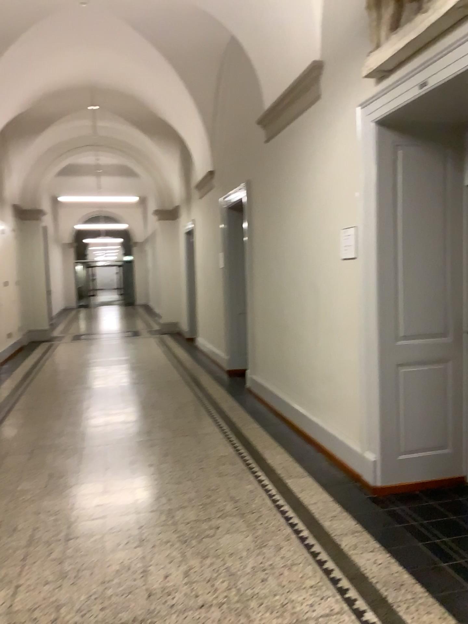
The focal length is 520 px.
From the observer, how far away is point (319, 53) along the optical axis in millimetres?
4211

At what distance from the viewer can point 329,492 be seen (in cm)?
342

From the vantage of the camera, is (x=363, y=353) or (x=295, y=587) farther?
(x=363, y=353)

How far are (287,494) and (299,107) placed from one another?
287 cm

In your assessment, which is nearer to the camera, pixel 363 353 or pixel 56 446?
pixel 363 353

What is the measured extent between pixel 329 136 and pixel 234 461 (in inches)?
103

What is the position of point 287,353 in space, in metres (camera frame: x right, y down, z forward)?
(0.48, 0.42, 4.52)

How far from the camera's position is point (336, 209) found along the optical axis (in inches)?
144

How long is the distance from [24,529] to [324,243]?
2.78 metres

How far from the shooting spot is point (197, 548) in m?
2.76

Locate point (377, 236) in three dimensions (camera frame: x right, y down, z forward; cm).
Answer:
(90, -43, 324)

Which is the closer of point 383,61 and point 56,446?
point 383,61

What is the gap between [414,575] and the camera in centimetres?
243

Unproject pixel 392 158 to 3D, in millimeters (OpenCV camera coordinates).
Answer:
(1001, -921, 3258)

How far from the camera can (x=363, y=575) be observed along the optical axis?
2.44 metres

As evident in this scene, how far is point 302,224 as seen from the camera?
419 cm

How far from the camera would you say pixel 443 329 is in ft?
11.1

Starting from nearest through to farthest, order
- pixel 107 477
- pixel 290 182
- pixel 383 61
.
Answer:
1. pixel 383 61
2. pixel 107 477
3. pixel 290 182

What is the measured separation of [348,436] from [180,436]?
5.29 ft

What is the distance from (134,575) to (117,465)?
1514 millimetres

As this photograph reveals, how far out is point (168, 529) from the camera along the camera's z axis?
2.97 meters

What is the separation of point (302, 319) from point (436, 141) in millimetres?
1676

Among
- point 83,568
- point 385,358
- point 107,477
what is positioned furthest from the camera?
point 107,477
